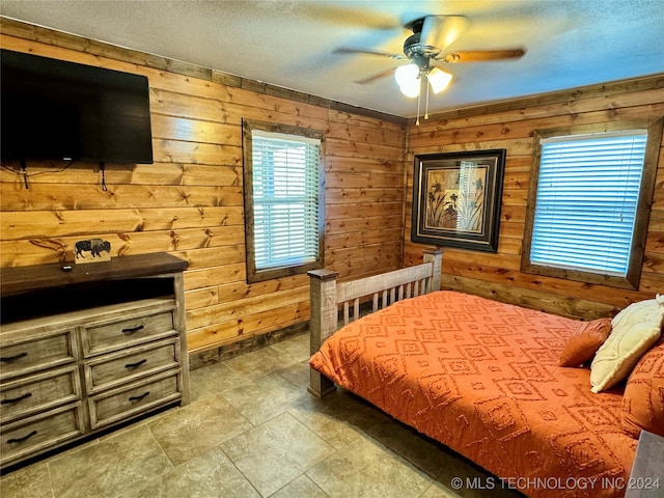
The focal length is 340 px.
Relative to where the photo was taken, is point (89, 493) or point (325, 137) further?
point (325, 137)

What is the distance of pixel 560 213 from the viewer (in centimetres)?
335

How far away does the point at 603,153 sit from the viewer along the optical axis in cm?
306

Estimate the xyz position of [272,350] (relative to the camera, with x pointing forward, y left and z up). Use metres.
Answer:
(3.32, 0.58, -0.98)

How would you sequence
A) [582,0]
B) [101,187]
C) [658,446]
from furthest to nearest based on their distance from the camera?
[101,187] → [582,0] → [658,446]

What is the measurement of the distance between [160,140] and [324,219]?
1.75 meters

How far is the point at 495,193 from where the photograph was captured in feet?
12.3

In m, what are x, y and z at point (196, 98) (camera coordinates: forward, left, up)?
(2.69, 1.06, 1.18)

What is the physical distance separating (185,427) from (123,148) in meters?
1.89

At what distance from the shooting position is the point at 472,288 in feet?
13.3

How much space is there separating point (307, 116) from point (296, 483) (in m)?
3.03

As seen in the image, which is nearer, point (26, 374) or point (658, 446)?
point (658, 446)

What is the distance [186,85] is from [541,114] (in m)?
3.26

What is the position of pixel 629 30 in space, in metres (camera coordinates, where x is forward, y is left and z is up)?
(1.97, -1.71, 1.26)

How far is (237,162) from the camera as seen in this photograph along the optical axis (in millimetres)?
2967

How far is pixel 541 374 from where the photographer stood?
1.82m

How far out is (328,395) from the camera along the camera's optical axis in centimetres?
252

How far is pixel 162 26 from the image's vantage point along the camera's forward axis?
2.02 metres

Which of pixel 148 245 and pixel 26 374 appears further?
pixel 148 245

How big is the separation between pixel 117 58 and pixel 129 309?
1.70m

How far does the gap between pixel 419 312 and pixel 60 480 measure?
2357mm

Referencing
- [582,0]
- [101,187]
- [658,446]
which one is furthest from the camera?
[101,187]

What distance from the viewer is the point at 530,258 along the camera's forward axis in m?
3.58
